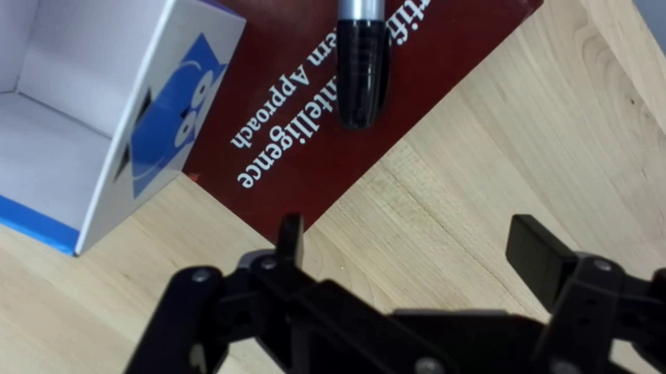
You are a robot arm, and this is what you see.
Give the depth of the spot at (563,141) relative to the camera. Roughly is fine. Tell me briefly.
Looks like 25 cm.

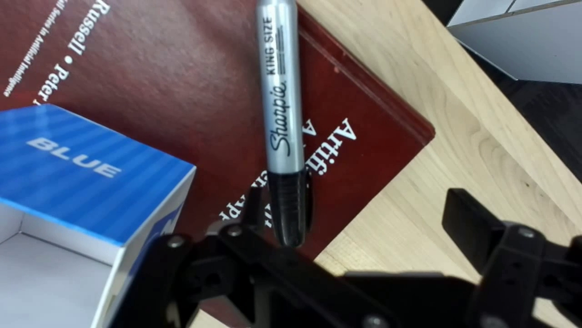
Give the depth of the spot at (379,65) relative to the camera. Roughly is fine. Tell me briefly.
Looks like 22 cm.

